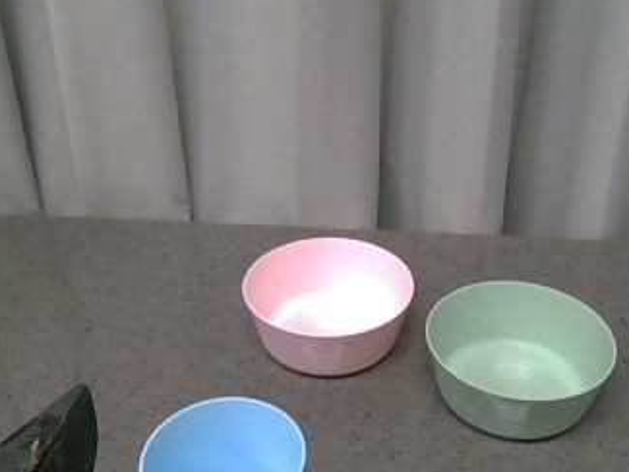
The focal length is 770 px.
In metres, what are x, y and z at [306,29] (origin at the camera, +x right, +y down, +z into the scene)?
(-0.006, -0.160, 0.597)

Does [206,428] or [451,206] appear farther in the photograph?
[451,206]

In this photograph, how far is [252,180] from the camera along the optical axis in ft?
2.27

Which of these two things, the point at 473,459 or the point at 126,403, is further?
the point at 126,403

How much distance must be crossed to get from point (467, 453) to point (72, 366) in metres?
0.28

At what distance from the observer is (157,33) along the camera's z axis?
0.62 m

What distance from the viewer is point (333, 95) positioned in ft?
2.06

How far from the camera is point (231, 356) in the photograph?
21.46 inches

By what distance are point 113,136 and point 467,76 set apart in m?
0.30

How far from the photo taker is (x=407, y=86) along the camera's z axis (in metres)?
0.65

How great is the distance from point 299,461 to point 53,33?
41.0cm

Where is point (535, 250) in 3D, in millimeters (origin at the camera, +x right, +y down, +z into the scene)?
(191, 12, 663)

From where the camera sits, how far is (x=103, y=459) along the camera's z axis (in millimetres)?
465

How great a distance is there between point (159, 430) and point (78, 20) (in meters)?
0.37

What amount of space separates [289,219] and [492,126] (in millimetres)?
199

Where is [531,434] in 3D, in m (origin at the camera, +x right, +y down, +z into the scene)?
(0.130, 0.119, 0.458)

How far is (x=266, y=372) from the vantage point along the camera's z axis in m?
0.53

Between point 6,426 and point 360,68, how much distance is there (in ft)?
1.22

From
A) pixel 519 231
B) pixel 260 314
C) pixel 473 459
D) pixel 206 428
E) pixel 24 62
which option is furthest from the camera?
pixel 519 231

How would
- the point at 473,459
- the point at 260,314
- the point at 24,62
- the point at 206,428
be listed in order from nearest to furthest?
the point at 206,428 < the point at 473,459 < the point at 260,314 < the point at 24,62

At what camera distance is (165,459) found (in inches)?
14.71

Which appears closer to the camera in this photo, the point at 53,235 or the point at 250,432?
the point at 250,432

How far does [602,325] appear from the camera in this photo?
1.602 ft
